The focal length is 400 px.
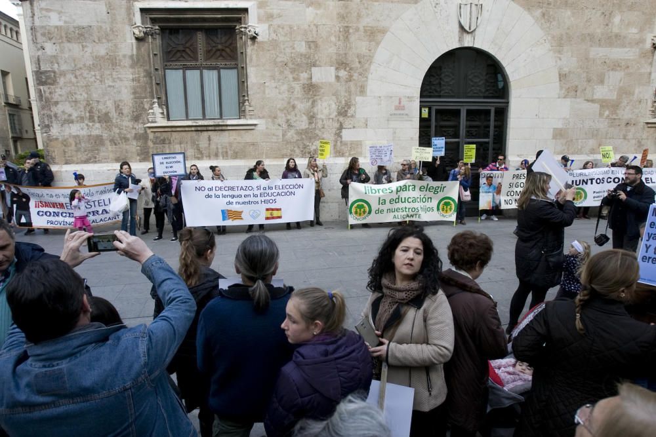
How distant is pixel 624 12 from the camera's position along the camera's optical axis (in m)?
11.5

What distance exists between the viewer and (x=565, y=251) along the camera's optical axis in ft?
23.8

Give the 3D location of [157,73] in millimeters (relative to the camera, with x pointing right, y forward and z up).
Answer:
(-4389, 10391, 3740)

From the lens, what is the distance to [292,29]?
10.4m

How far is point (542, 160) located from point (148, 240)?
26.4 ft

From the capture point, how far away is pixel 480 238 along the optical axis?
2.57 meters

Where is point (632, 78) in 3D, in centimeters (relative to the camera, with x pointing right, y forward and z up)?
(891, 1184, 411)

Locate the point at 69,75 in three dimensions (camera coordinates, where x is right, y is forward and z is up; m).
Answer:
(-6.33, 9.91, 3.52)

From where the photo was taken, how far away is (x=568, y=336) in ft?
6.45

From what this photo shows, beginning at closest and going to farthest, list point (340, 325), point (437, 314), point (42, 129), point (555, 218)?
1. point (340, 325)
2. point (437, 314)
3. point (555, 218)
4. point (42, 129)

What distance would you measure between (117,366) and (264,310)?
29.7 inches

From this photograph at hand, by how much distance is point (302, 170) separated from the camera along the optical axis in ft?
35.6

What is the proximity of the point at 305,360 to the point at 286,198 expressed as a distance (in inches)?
312

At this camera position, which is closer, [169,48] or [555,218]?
[555,218]

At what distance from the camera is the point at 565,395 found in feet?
6.62

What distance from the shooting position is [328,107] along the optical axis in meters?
10.8

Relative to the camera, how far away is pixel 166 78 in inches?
421

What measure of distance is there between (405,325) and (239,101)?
9911mm

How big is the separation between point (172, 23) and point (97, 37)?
1809 mm

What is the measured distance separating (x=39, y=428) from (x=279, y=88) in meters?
10.2

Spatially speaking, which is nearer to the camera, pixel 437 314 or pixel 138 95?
pixel 437 314

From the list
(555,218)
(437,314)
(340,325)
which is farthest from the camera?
(555,218)

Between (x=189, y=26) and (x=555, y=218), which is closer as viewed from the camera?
(x=555, y=218)
